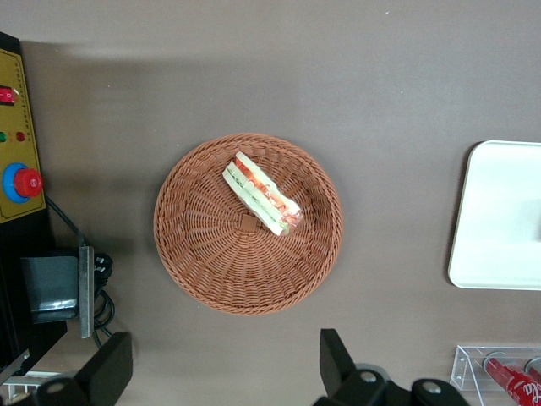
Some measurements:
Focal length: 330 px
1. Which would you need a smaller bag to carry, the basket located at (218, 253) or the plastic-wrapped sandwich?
the plastic-wrapped sandwich
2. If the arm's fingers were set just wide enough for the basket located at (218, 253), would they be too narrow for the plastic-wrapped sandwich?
no
